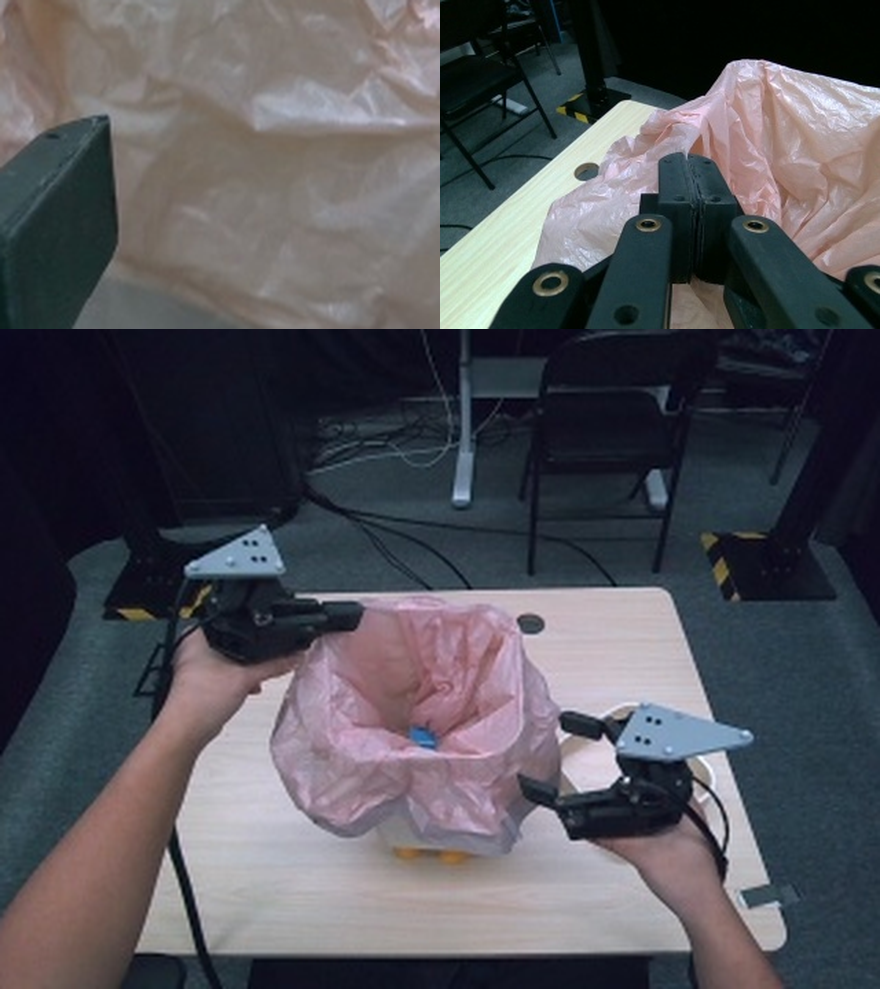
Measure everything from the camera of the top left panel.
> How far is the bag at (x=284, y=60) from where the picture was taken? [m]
I'd say 0.118 m.
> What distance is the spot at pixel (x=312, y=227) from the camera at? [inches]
4.9 in.
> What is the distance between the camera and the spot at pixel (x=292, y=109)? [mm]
It's 119 mm away.
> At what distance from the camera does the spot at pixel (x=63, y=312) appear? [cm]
8.3 cm, roughly.
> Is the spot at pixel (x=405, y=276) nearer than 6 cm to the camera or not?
no
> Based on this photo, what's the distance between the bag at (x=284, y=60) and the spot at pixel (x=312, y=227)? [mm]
Roughly 38 mm in a straight line.
